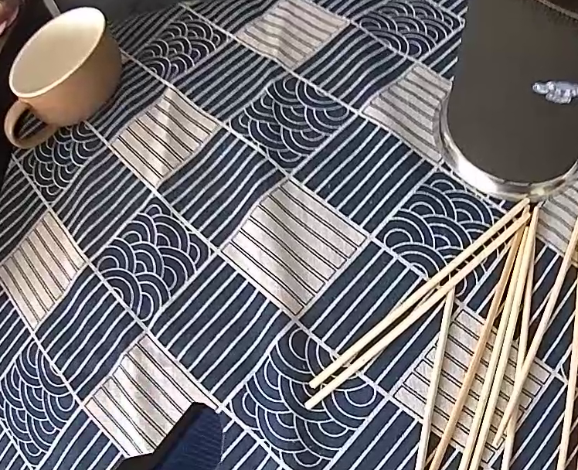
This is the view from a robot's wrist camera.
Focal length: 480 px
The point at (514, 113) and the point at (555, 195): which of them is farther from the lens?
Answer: point at (555, 195)
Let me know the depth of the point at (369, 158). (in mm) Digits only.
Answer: 337
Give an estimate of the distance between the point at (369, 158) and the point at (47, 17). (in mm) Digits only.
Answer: 395
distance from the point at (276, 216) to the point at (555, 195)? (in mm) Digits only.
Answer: 201
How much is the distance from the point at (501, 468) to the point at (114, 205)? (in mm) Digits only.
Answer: 331
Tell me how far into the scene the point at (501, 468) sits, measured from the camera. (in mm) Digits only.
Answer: 240
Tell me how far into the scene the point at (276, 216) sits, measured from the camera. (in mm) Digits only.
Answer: 327
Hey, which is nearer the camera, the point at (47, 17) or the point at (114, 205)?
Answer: point at (114, 205)
